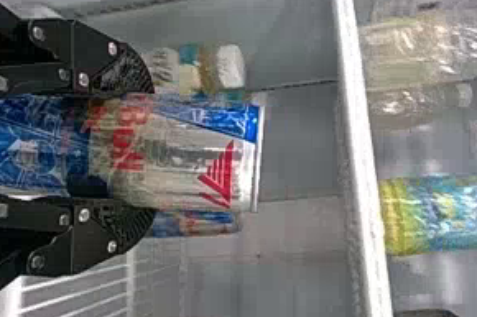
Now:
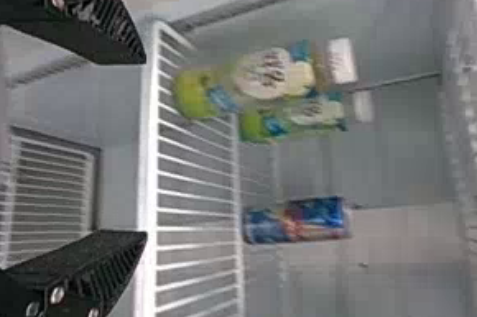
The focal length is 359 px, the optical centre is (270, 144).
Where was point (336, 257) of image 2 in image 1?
[234, 248]
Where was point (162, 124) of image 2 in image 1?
hidden
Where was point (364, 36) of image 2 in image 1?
[261, 42]
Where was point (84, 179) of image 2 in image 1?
out of view
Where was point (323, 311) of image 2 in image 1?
[218, 299]
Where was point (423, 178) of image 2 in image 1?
[315, 175]
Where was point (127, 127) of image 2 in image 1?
hidden
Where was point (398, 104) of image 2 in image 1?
[298, 105]
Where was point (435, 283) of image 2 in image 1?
[319, 270]
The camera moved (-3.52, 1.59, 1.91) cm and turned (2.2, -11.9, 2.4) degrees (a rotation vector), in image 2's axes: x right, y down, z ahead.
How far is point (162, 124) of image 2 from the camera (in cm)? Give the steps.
Same point in image 1: hidden, so can't triangulate
Depth by eye ≈ 36.0 cm
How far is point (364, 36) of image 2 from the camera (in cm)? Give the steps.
Same point in image 1: (261, 42)
Lens distortion: small
Without the rotation = (261, 42) rotated by (-2.2, 11.9, -2.4) degrees = (332, 54)
Disparity in x = 332 - 364 = -32 px
Pixels from centre = 332 - 270 = 62 px
Depth = (focal length * move right - pixels from centre * move ahead) / disparity = (359 * (-3.52) - 62 * 1.91) / (-32) = (-1263.68 - 118.42) / (-32) = -1382.1 / (-32) = 43.2 cm
